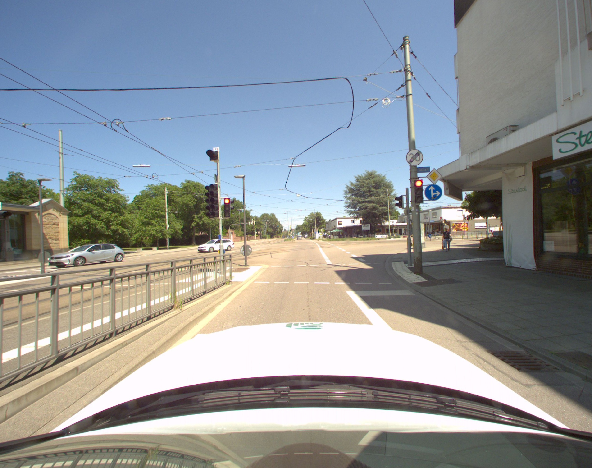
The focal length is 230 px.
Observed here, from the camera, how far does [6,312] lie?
5.40 meters

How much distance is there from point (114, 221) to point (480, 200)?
34531 millimetres

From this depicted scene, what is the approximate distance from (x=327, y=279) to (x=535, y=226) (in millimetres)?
6545

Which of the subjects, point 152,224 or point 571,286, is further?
point 152,224

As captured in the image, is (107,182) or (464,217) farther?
(107,182)

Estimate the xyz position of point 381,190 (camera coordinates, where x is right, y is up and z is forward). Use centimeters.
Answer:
(2215, 1091, 5849)

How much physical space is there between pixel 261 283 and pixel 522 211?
868 centimetres

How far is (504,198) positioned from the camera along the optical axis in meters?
7.71

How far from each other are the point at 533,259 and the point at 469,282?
102 inches

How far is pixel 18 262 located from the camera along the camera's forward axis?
1826 cm

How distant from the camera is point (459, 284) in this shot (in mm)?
6269

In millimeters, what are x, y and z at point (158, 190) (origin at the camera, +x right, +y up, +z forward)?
(-28456, 8922, 48640)

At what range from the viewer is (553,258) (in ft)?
20.9

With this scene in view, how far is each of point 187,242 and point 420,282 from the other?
58002 millimetres

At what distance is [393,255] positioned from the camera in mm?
14921

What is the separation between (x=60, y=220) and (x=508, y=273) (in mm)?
31663

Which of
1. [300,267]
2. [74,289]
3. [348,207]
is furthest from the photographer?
[348,207]

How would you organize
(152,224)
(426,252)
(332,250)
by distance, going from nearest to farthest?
(426,252)
(332,250)
(152,224)

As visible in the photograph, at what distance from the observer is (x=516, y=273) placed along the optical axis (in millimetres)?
6636

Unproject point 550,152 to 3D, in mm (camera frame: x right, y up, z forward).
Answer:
(5434, 1718, 4779)

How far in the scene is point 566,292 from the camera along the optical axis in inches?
184

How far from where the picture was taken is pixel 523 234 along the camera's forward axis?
7110 millimetres

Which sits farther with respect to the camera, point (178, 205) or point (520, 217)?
point (178, 205)
